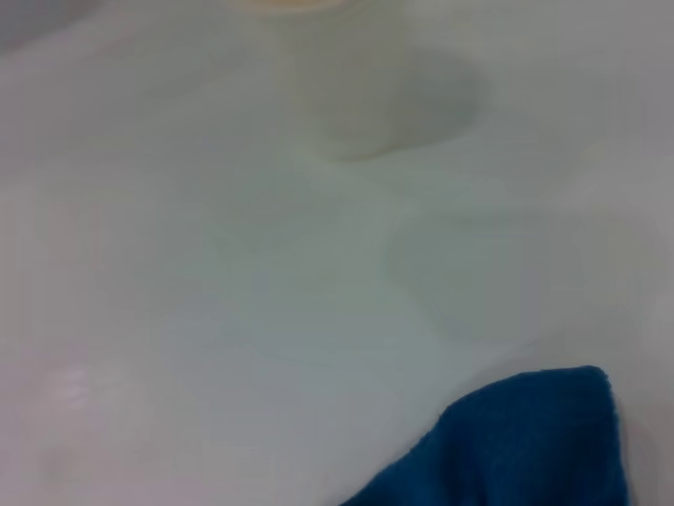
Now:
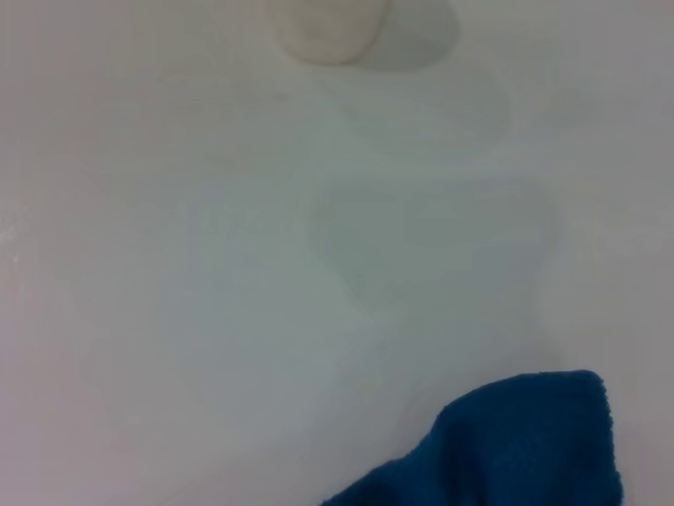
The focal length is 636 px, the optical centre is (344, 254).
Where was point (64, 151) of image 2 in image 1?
[143, 314]
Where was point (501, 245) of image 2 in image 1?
[607, 279]
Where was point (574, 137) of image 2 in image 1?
[644, 141]
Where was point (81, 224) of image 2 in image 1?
[177, 383]
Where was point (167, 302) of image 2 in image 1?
[281, 441]
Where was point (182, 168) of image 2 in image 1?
[257, 296]
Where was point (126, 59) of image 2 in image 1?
[176, 206]
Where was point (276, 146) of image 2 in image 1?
[341, 245]
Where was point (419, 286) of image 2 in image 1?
[534, 350]
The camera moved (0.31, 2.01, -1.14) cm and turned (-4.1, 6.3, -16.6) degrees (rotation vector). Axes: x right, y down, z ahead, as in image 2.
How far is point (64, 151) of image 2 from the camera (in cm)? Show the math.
Match in image 1: (143, 314)
Lens distortion: small
With the camera's turn undone = (143, 314) rotated by (4.1, -6.3, 16.6) degrees = (61, 198)
Shift in y = 198 - 151 = 47 px
Pixels from centre = 198 - 254 = -56 px
Depth = (focal length · move down - pixels from centre · move ahead) / shift = (636 · 2.01 - (-56) · (-1.14)) / 47 = (1278.36 - 63.84) / 47 = 1214.52 / 47 = 25.8 cm
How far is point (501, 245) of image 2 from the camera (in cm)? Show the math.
Match in image 1: (607, 279)
Lens distortion: small
With the camera's turn undone = (607, 279) rotated by (4.1, -6.3, 16.6) degrees = (518, 295)
Shift in y = 295 - 245 = 50 px
Pixels from centre = 295 - 254 = 41 px
Depth = (focal length · move down - pixels from centre · move ahead) / shift = (636 · 2.01 - 41 · (-1.14)) / 50 = (1278.36 - (-46.74)) / 50 = 1325.1 / 50 = 26.5 cm
